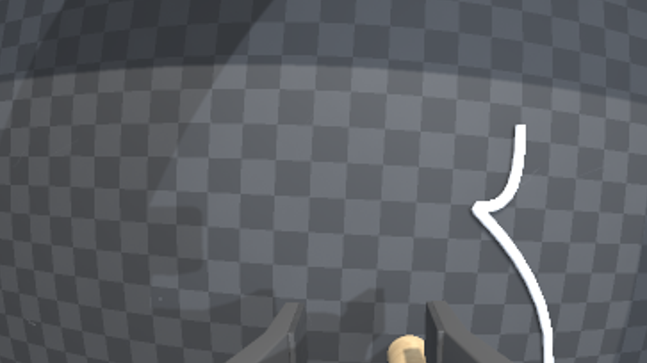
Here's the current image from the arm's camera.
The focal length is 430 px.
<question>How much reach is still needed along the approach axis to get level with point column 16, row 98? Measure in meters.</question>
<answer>Estimated 0.052 meters.</answer>
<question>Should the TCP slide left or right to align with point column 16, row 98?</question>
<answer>Left, judging by the image.</answer>
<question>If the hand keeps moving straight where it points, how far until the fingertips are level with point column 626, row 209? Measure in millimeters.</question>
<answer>Still 60 millimeters.</answer>
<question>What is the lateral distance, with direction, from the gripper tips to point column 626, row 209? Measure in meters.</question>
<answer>Probably 0.144 meters right.</answer>
